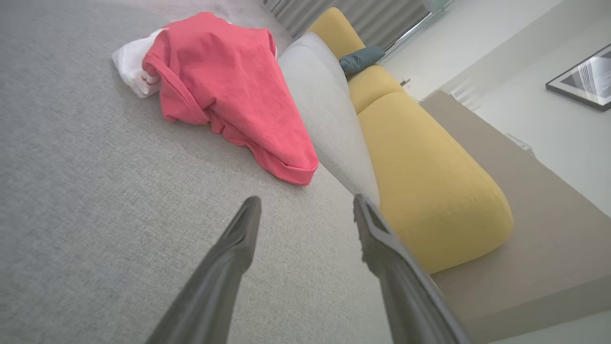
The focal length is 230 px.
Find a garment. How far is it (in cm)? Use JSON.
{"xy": [211, 56], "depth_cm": 22.5}
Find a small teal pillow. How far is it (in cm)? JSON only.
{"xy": [365, 56], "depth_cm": 224.1}
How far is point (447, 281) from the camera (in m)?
0.85
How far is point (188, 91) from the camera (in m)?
0.22
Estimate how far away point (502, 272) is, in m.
0.75
